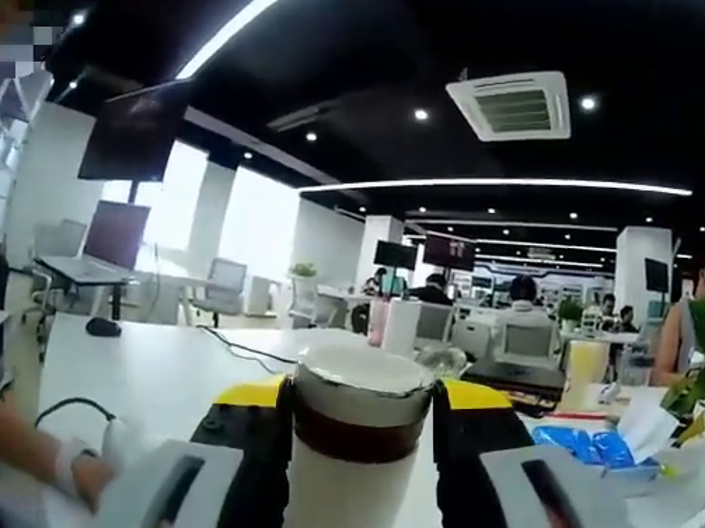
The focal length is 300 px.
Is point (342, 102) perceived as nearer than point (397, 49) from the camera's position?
No

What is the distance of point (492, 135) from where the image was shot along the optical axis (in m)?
2.54

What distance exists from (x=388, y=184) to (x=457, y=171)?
117.0 centimetres

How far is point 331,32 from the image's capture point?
1.99m

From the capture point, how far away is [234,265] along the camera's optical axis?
319.2 centimetres

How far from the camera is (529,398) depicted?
0.60 metres

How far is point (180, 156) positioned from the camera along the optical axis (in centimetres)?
389.6

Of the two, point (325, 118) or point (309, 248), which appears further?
point (309, 248)

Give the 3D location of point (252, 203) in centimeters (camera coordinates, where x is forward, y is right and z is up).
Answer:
(518.2, -184.4, 110.0)

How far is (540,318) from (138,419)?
223.5 cm

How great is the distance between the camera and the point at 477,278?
17.758 feet

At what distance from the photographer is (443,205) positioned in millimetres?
5734

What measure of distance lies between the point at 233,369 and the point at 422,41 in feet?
8.54

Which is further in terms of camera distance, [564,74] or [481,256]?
[481,256]

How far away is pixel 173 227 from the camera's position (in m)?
3.94

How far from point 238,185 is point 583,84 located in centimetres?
526.0

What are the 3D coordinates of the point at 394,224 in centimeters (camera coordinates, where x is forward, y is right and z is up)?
(629.0, 90.5, 84.3)

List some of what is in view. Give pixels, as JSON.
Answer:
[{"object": "cup lid", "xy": [365, 377]}]
